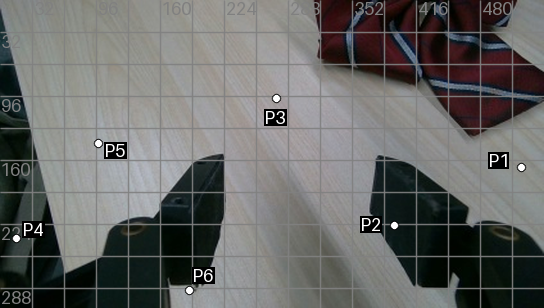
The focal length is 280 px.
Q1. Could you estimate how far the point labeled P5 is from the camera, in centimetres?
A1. About 18.9 centimetres.

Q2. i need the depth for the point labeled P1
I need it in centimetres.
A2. About 15.5 centimetres.

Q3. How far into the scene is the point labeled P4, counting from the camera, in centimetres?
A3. About 23.1 centimetres.

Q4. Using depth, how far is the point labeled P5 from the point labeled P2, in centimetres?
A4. About 19.0 centimetres.

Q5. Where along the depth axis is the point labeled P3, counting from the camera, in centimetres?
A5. About 18.6 centimetres.

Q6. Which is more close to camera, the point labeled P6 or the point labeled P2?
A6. The point labeled P2.

